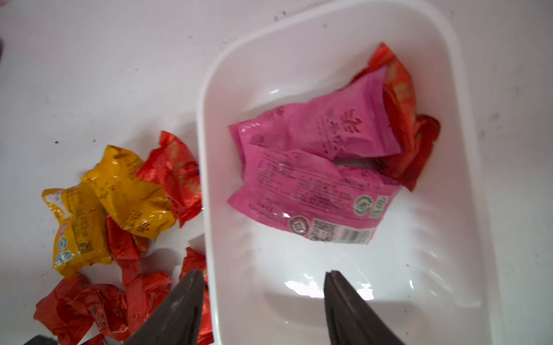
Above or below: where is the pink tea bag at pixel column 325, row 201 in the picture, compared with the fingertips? above
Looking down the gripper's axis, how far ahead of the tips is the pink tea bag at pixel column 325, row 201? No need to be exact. 50 mm
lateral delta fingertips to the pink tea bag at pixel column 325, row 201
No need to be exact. 39 mm to the right
